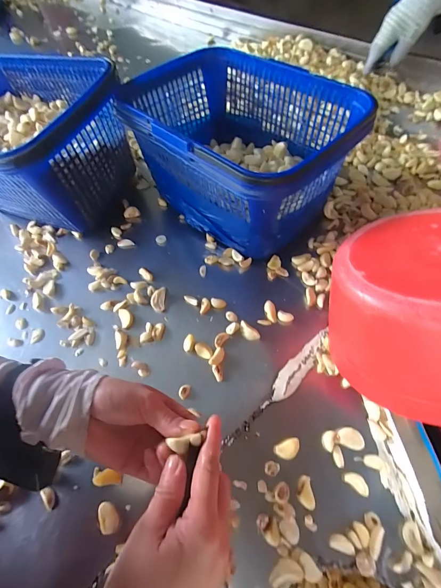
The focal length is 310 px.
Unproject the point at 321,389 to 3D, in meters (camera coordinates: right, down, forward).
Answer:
(0.123, 0.117, 0.381)

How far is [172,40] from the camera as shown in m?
1.141

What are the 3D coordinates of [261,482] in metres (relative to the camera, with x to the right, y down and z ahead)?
(0.045, 0.203, 0.337)

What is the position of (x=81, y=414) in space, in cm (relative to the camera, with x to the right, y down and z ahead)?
(-11.6, 10.0, 25.9)

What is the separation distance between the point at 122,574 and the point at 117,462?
8.7 centimetres

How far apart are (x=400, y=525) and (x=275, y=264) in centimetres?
33.7

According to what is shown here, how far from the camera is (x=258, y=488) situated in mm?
334

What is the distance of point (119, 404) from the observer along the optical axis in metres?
0.264

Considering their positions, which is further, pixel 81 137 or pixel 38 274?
pixel 38 274

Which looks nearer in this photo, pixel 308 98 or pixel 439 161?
pixel 308 98

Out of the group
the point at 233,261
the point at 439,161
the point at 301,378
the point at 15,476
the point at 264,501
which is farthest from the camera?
the point at 439,161

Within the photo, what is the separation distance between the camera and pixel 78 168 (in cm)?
45.0

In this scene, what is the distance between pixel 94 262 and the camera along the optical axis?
0.506 m

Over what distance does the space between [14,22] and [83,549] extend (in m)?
1.732

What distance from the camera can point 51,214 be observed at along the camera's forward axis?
19.41 inches

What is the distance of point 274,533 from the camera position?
1.018ft

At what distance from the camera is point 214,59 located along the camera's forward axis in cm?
53.2

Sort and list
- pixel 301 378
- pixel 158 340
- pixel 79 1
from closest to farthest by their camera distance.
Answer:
pixel 301 378 < pixel 158 340 < pixel 79 1

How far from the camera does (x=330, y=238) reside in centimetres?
48.2

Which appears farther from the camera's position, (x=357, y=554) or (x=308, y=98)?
(x=308, y=98)

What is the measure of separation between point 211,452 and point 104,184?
17.51 inches

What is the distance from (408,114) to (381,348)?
63.6 cm

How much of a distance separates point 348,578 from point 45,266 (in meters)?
0.606
